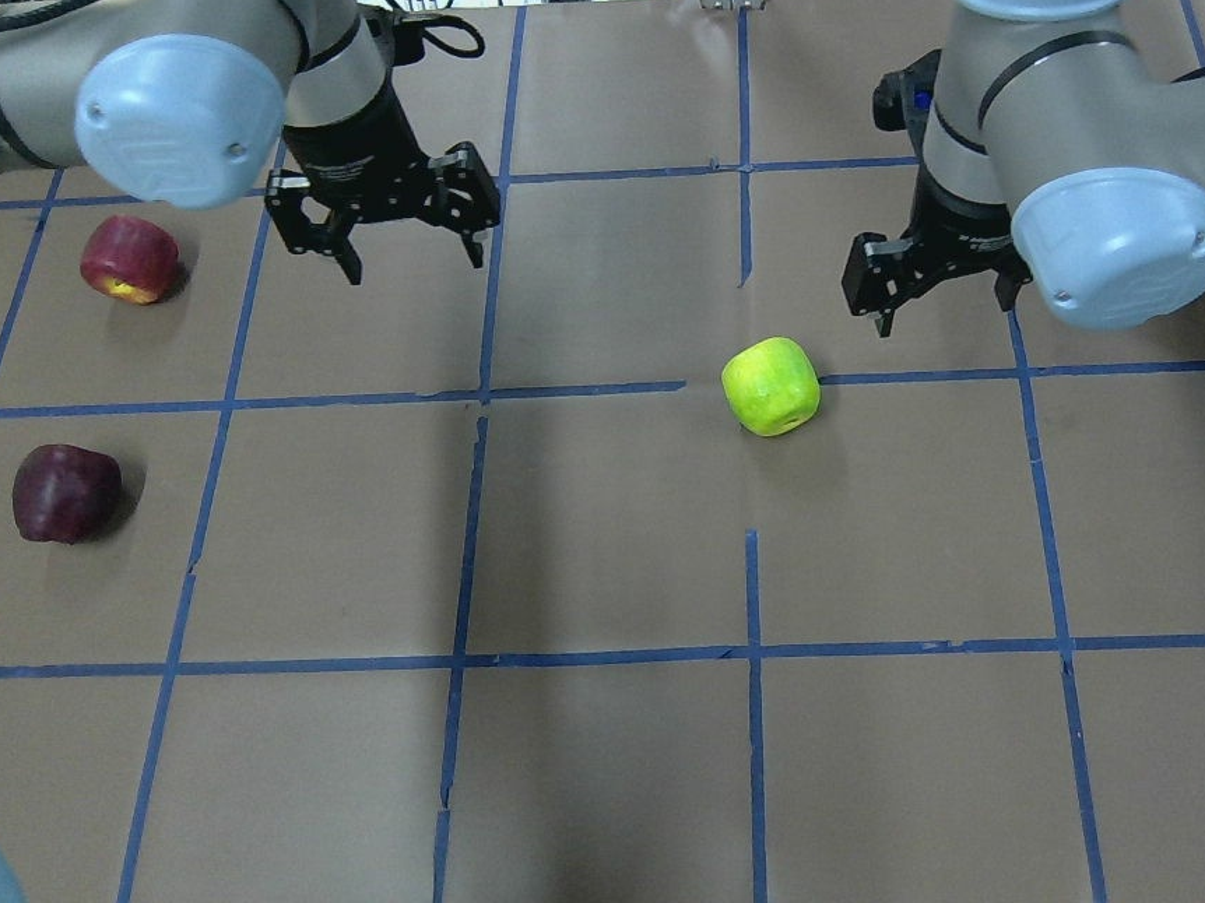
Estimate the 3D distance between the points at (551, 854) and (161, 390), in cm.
55.7
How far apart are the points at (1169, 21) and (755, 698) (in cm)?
81.8
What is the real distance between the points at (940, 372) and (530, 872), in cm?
52.6
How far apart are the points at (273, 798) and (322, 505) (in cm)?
24.0
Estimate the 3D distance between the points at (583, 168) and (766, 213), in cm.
19.5
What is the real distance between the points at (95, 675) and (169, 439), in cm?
21.2
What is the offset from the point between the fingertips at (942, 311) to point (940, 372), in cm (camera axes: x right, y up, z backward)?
3.3, -4.1, -16.0
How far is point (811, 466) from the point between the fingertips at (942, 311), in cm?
19.9
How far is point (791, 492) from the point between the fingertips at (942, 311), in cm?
21.5
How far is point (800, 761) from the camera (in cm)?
74.8
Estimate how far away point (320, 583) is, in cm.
83.0
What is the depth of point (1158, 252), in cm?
38.2
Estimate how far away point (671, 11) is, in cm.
107.9
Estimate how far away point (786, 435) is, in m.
0.860
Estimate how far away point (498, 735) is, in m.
0.770
